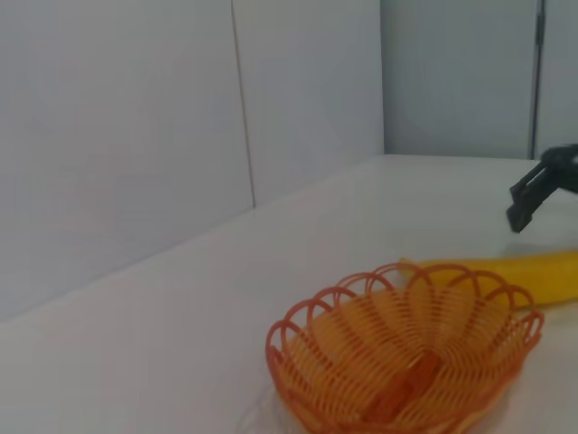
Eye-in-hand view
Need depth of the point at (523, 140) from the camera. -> 912 mm
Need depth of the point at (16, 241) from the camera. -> 484 mm
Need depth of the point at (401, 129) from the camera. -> 1037 mm
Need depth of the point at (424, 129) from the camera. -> 1012 mm
